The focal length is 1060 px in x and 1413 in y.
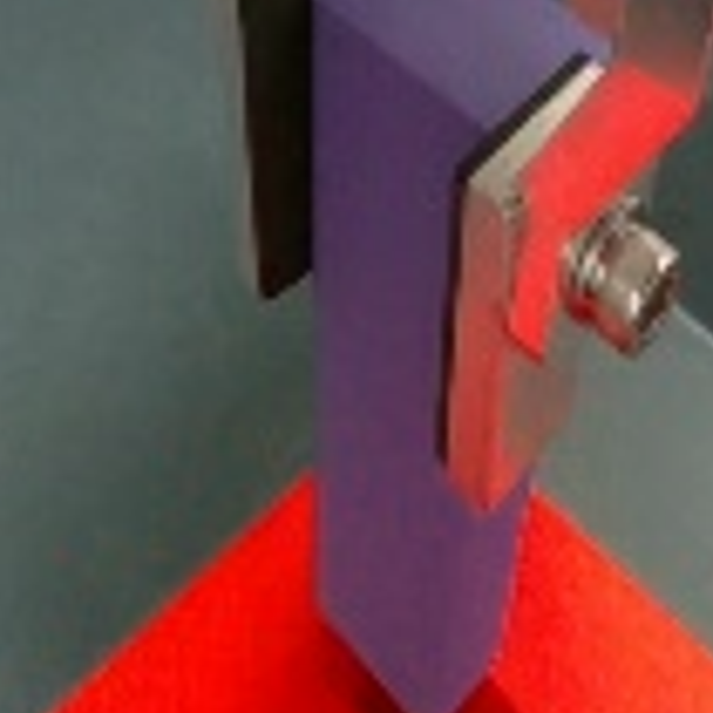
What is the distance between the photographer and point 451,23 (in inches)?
5.18

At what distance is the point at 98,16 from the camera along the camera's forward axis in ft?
1.346

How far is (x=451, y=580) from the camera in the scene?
167 mm

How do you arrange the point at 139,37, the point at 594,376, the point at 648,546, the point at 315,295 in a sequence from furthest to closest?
the point at 139,37 → the point at 594,376 → the point at 648,546 → the point at 315,295

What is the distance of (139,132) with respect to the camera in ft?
1.232

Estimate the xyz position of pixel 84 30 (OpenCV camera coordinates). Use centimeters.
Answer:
(-10.1, -8.9, 40.5)

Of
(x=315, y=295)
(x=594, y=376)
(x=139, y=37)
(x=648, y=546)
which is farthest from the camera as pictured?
(x=139, y=37)

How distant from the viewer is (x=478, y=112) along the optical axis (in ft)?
0.404

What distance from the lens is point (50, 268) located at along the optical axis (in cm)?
33.5

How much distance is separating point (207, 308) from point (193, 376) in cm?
2.2

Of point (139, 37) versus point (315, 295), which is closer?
point (315, 295)

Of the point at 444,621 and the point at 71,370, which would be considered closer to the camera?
the point at 444,621

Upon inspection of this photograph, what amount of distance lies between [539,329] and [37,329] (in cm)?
23.2

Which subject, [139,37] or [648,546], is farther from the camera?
[139,37]

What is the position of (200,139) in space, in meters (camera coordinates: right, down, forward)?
(-0.054, -0.055, 0.376)

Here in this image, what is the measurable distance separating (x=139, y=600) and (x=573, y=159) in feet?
0.614

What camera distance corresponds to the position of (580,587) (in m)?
0.223

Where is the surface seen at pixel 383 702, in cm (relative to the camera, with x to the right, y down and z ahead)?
(0.6, 5.8, 23.0)

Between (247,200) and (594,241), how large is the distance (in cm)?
5.3

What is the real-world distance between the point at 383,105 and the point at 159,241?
0.223 m

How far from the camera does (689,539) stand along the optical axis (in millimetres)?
298

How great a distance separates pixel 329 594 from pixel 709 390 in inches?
6.97

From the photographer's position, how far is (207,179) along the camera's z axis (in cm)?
36.4
